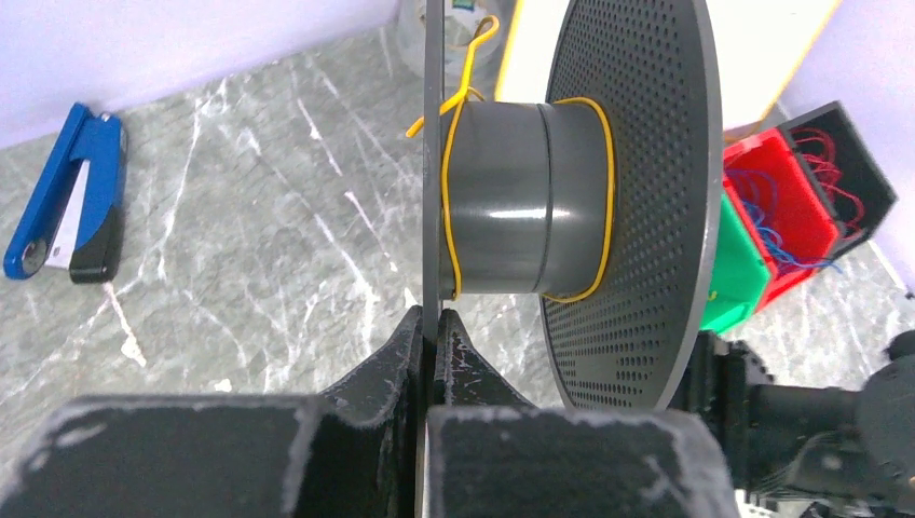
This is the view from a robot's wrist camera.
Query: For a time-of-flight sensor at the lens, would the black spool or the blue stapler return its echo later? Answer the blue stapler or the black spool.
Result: The blue stapler.
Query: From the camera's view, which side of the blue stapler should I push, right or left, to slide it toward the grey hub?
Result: Left.
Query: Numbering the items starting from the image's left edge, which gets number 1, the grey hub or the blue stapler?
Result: The blue stapler.
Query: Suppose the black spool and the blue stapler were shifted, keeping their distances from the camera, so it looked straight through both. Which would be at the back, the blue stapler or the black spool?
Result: The blue stapler.
